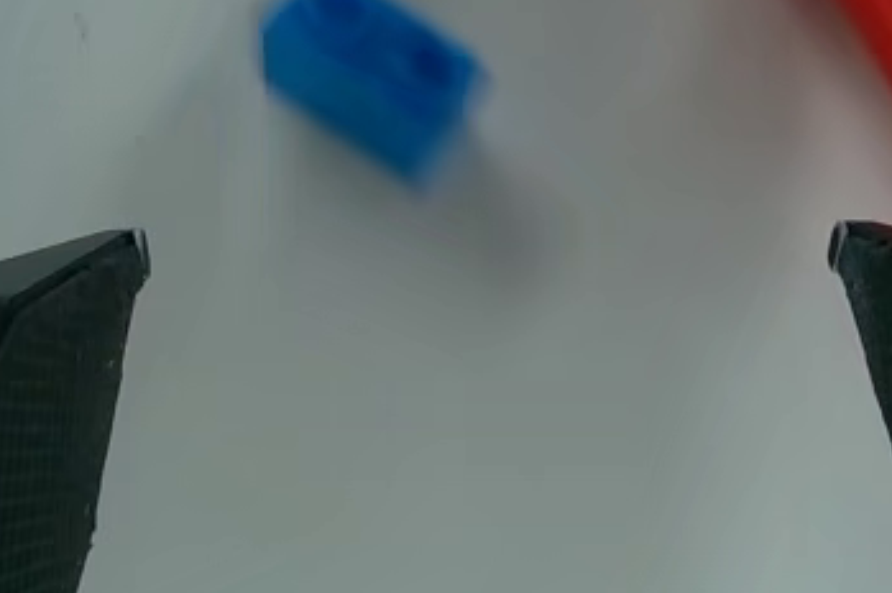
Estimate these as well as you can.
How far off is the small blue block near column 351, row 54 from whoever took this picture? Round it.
15 cm
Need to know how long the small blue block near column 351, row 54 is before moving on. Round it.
3 cm
